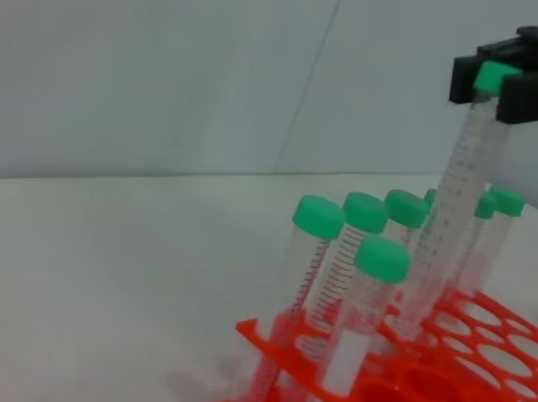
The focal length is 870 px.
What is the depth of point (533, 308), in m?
0.691
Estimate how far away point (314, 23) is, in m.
0.727
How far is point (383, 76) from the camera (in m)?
0.825
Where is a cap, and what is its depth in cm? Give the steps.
Position in the image: (381, 258)
Edges: (358, 251), (407, 267)
Span in pixels = √((407 - 358)² + (267 - 251)²) = 52 px
Physical span ≈ 2.0 cm
Distance from the camera = focal length × physical span / span in pixels = 870 × 2.0 / 52 = 33.5 cm
